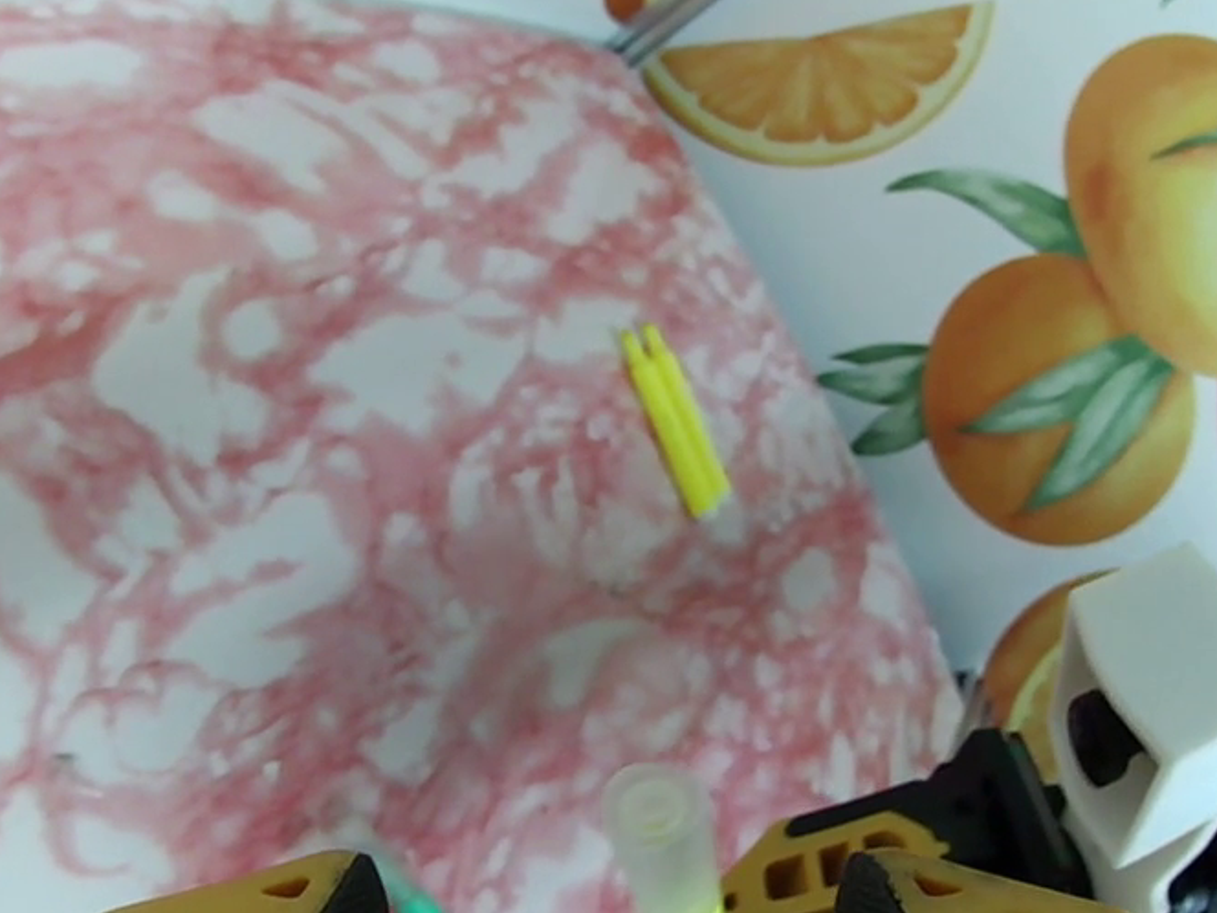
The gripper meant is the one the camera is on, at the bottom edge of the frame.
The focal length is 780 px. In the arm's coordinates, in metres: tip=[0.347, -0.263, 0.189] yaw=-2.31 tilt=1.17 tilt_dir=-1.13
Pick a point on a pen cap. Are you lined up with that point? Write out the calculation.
Pen cap: pixel (657, 805)
Going straight down, the gripper lands at: (233, 879)
Gap right in the image ~ 0.010 m
Gap up in the image ~ 0.014 m
Image right, in the arm's axes = (cos(yaw), sin(yaw)) = (cos(-2.31), sin(-2.31)) = (-0.674, -0.739)
Image up, in the arm's axes = (-sin(yaw), cos(yaw)) = (0.739, -0.674)
Move = gap right * image right + gap up * image up = 0.010 * (-0.674, -0.739) + 0.014 * (0.739, -0.674) = (0.004, -0.017) m
Target = tip + move = (0.347, -0.263) + (0.004, -0.017) = (0.351, -0.280) m
Distance to move = sqrt(0.004**2 + (-0.017)**2) = 0.017 m
Lined up (within 0.02 m)? 0.017 < 0.02, so yes
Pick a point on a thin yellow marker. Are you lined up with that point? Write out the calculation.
Thin yellow marker: pixel (671, 435)
Going straight down, the gripper lands at: (233, 879)
Gap right in the image ~ 0.198 m
Gap up in the image ~ 0.261 m
Image right, in the arm's axes = (cos(yaw), sin(yaw)) = (cos(-2.31), sin(-2.31)) = (-0.674, -0.739)
Image up, in the arm's axes = (-sin(yaw), cos(yaw)) = (0.739, -0.674)
Move = gap right * image right + gap up * image up = 0.198 * (-0.674, -0.739) + 0.261 * (0.739, -0.674) = (0.059, -0.322) m
Target = tip + move = (0.347, -0.263) + (0.059, -0.322) = (0.406, -0.585) m
Distance to move = sqrt(0.059**2 + (-0.322)**2) = 0.327 m
Lined up (within 0.02 m)? 0.327 >= 0.02, so no
